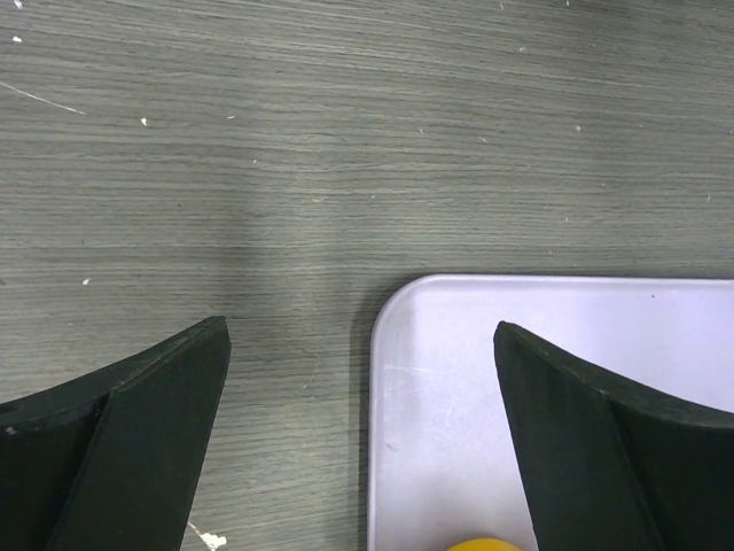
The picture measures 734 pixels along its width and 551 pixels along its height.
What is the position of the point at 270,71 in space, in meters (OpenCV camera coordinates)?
(-0.045, -0.096, 0.208)

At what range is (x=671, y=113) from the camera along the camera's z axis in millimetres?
270

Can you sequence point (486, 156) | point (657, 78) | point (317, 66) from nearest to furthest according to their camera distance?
point (317, 66), point (486, 156), point (657, 78)

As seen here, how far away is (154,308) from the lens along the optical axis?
194mm

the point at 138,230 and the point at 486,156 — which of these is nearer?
the point at 138,230

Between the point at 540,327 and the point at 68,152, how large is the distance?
239 mm

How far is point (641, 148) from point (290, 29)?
0.689 ft

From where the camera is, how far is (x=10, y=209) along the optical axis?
18.0cm

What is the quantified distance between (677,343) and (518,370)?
0.664ft

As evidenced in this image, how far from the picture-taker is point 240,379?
0.666ft

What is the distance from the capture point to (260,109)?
20.7cm

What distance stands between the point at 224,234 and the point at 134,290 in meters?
0.045

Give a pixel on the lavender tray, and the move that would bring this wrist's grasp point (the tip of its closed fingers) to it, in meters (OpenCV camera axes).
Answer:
(482, 344), offset (0.062, 0.018, 0.083)

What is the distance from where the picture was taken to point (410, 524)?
221 millimetres

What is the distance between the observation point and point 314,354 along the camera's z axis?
0.212 m

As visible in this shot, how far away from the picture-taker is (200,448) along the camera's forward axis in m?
0.123

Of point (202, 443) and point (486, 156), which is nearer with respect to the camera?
point (202, 443)

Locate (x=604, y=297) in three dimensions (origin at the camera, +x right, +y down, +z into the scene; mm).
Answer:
(134, 12, 253)
